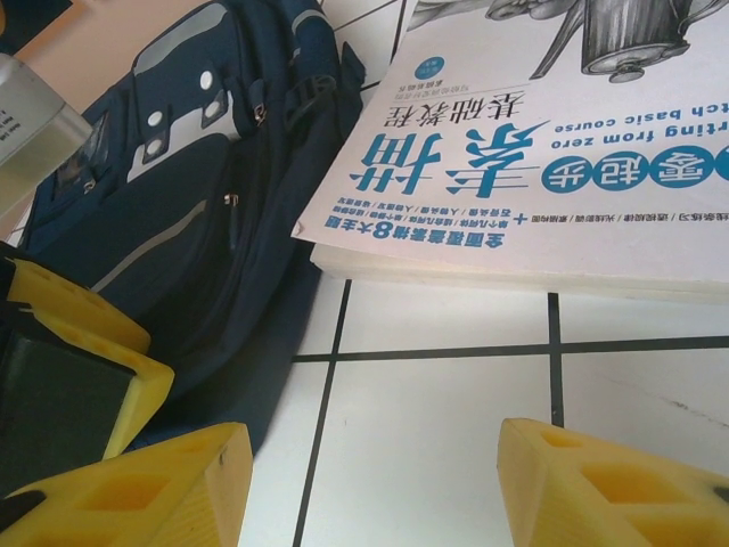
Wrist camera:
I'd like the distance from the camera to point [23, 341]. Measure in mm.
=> Roughly 124 mm.
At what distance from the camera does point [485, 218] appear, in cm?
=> Around 18.6 cm.
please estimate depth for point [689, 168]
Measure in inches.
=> That's 6.1 in.
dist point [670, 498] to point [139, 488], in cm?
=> It's about 7.9 cm.
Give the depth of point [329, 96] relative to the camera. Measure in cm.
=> Depth: 26.4 cm.
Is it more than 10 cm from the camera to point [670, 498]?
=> Nope
